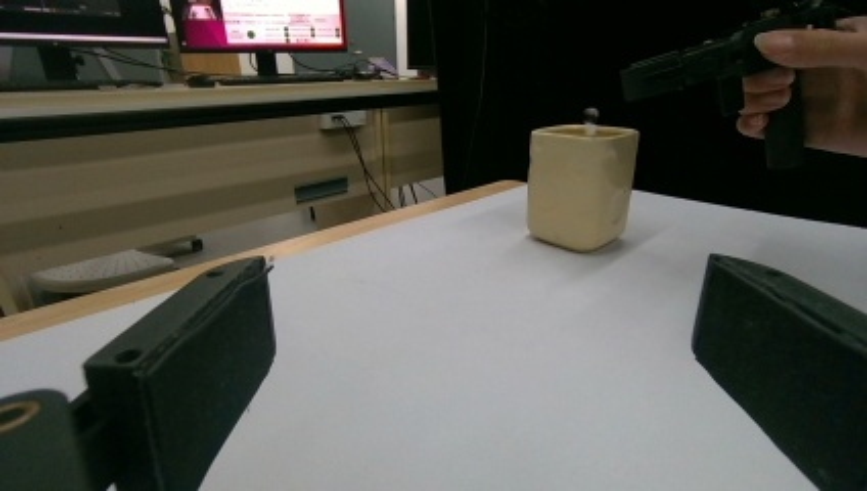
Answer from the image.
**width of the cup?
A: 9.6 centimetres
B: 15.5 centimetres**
A: 9.6 centimetres

